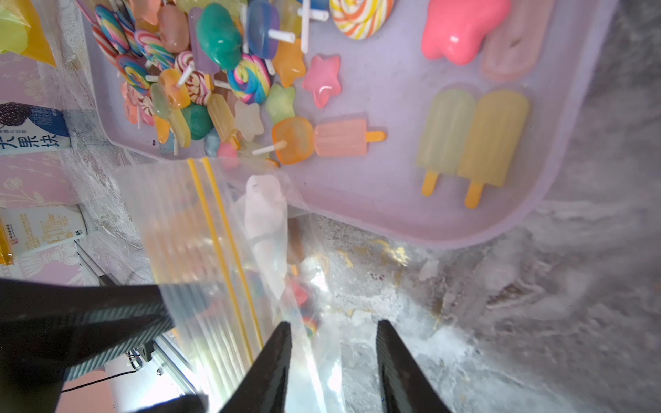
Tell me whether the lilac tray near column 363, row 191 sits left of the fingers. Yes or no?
No
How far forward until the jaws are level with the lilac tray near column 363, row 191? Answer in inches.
1.5
